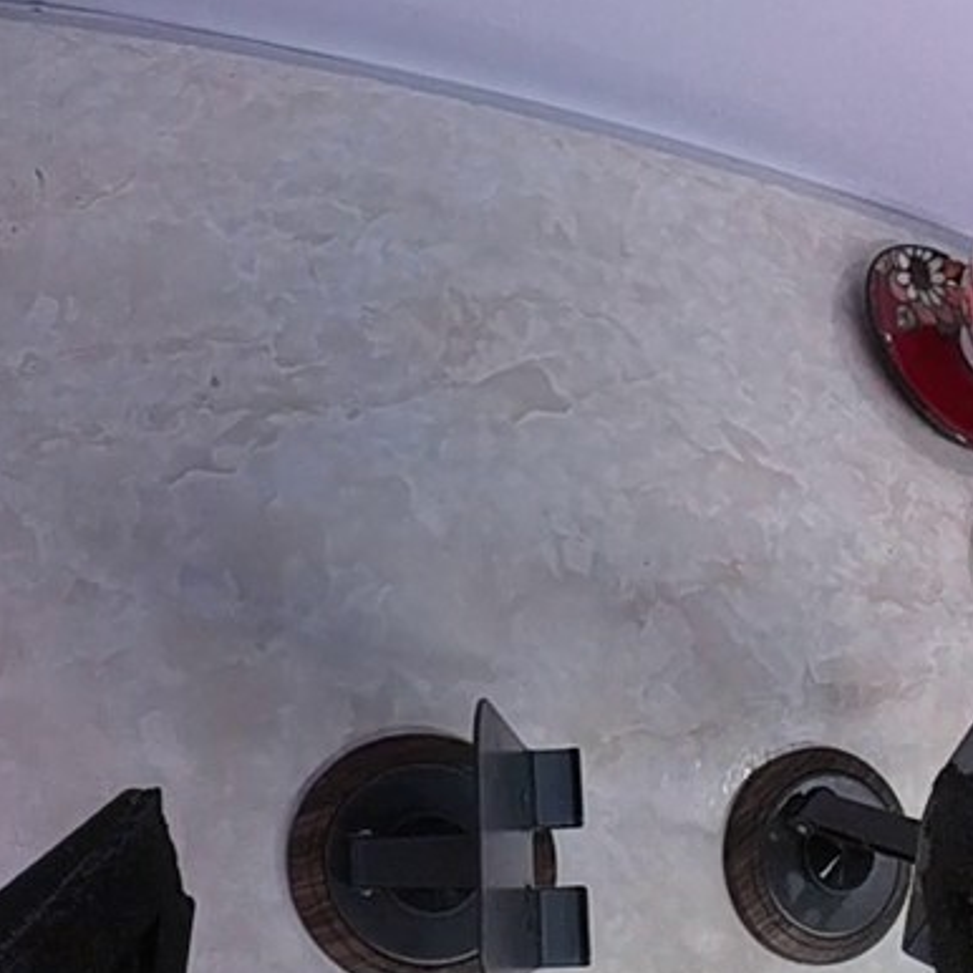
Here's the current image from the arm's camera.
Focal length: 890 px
### how to center the jaws on the smaller black clamp-top stand @ [419, 843]? left or right, up or down, how much
Left 1.5 in, then down 5.4 in

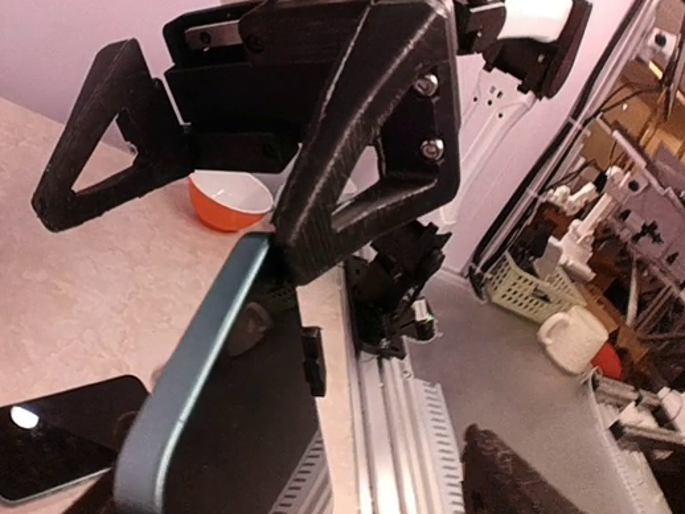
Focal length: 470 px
### how to center the jaws on the phone @ [46, 444]? left or right, up or down, how much
Left 7.1 in, then down 6.3 in

